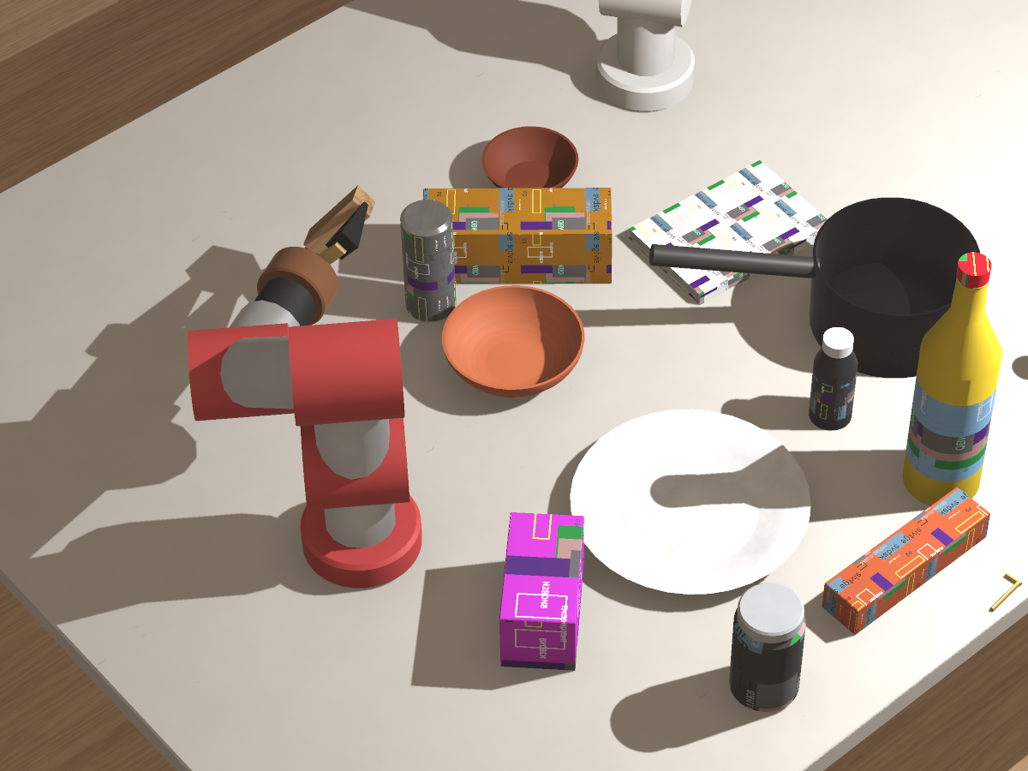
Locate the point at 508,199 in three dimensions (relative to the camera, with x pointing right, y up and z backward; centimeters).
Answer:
(-0.6, 19.5, -287.4)

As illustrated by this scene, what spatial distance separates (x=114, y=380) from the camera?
9.223ft

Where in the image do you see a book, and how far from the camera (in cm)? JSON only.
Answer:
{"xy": [732, 224], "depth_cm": 293.0}

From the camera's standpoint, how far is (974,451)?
262.8 centimetres

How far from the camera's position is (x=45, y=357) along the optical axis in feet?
9.299

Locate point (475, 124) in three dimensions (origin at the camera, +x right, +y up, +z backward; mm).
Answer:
(-43, 291, -3063)

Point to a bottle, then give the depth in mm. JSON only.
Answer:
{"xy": [833, 380], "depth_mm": 2697}

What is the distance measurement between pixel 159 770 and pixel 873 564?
1116mm

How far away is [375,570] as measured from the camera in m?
2.605

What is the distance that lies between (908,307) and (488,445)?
0.473m

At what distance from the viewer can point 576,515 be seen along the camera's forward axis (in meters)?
2.656

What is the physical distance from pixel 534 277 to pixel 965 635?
616 millimetres

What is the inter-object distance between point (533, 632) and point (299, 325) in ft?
1.321

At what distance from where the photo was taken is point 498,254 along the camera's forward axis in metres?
2.862

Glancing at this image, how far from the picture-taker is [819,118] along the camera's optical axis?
3.061 m

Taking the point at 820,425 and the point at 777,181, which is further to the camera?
the point at 777,181

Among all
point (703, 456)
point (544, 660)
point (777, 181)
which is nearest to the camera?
point (544, 660)

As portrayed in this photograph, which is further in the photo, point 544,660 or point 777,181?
point 777,181

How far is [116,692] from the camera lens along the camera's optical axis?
255.0 centimetres
